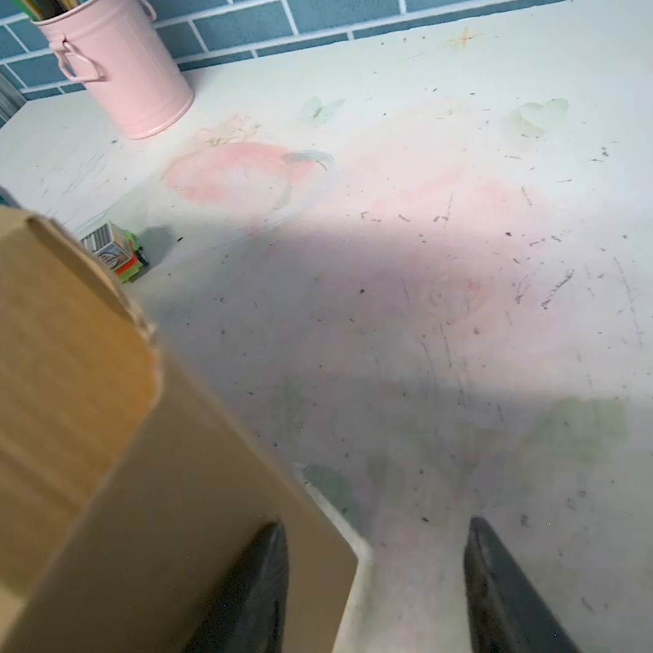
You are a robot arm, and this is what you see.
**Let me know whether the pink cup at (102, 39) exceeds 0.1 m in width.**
No.

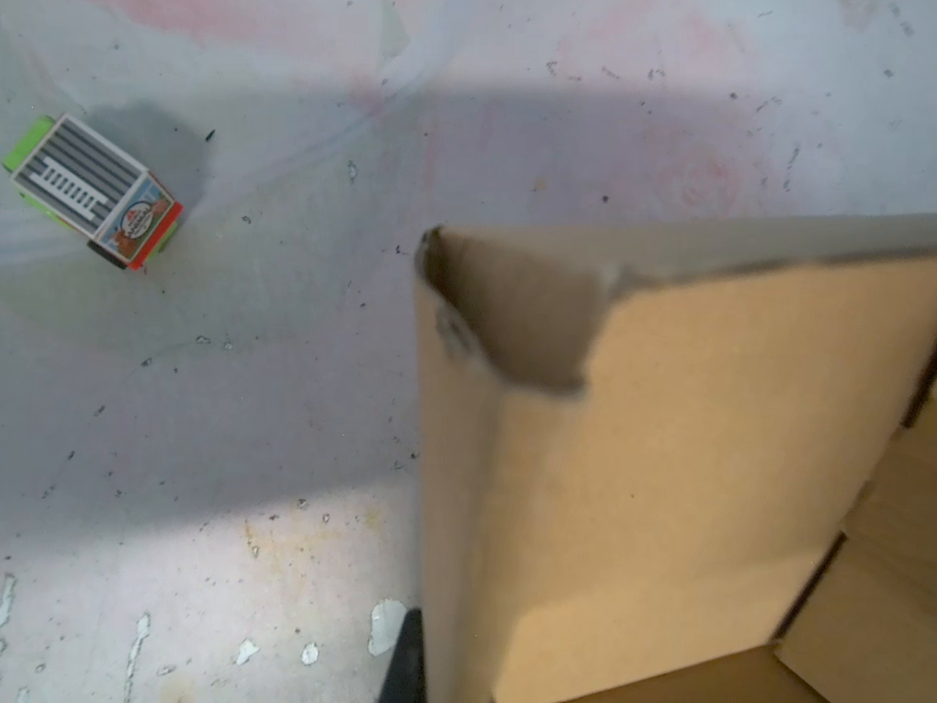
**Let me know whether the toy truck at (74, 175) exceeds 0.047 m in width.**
No.

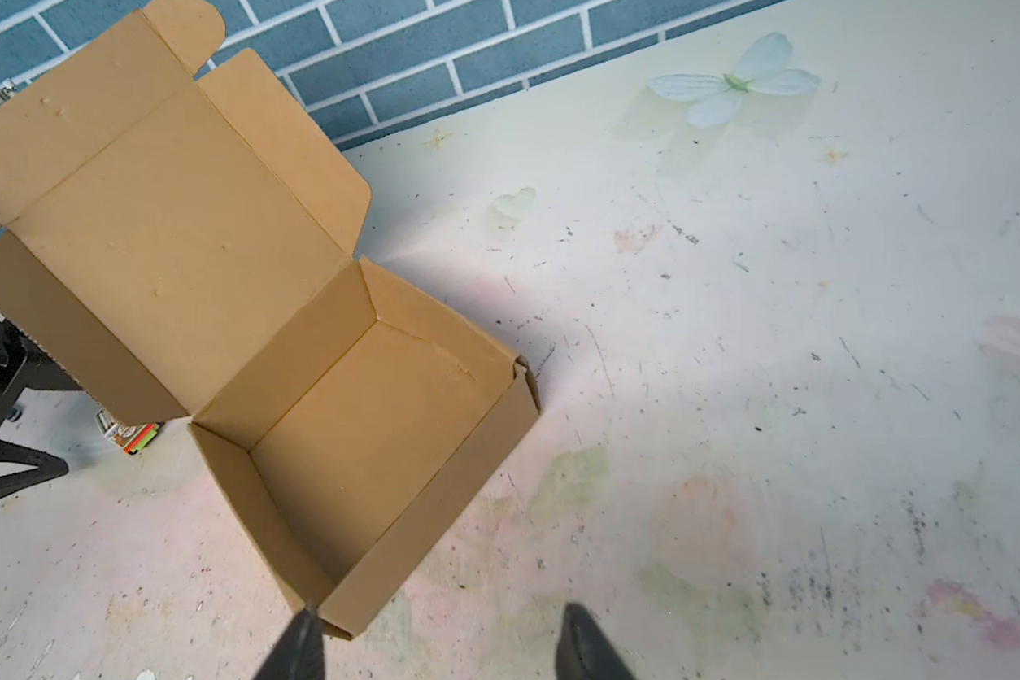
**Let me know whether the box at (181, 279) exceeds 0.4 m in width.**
No.

